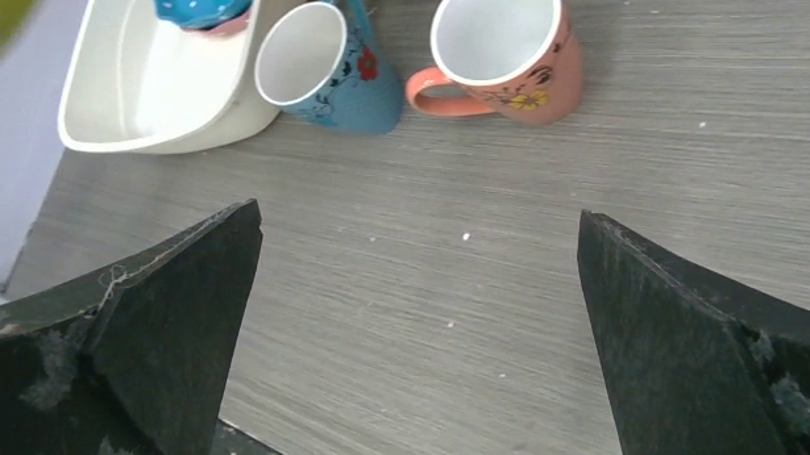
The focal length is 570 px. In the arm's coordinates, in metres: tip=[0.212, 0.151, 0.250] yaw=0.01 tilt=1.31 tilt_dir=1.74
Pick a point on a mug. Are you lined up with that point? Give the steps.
Mug: at (507, 54)
Going straight down, the gripper lands at: (620, 318)
Error right in the image ≈ -0.046 m
Error up in the image ≈ 0.175 m
Image right, in the arm's axes = (cos(yaw), sin(yaw)) = (cos(0.01), sin(0.01)) = (1.000, 0.010)
Image up, in the arm's axes = (-sin(yaw), cos(yaw)) = (-0.010, 1.000)
Move = error right * image right + error up * image up = -0.046 * (1.000, 0.010) + 0.175 * (-0.010, 1.000) = (-0.048, 0.175) m
New position = tip + move = (0.212, 0.151) + (-0.048, 0.175) = (0.164, 0.326) m
Distance to move = sqrt((-0.048)^2 + 0.175^2) = 0.181 m
Lined up (within 0.02 m)? 0.181 >= 0.02, so no
